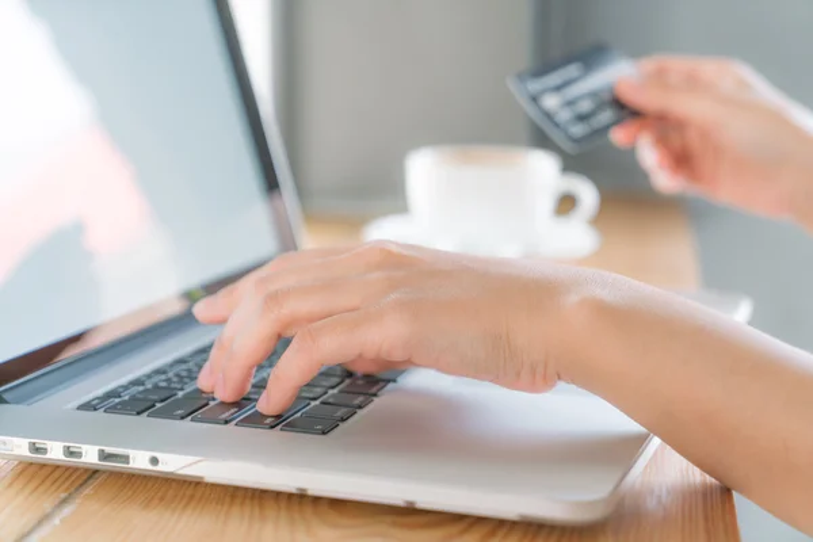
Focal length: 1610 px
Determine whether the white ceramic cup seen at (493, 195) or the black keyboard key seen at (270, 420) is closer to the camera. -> The closer one is the black keyboard key.
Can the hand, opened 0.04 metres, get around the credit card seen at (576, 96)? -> No
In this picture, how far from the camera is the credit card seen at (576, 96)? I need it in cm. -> Its depth is about 102.0 centimetres.
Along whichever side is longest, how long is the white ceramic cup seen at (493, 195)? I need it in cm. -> close to 11.8 centimetres
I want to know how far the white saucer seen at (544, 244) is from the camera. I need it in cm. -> Estimated at 98.9 centimetres.
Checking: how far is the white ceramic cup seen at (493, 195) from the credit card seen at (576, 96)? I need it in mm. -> About 92 millimetres apart.
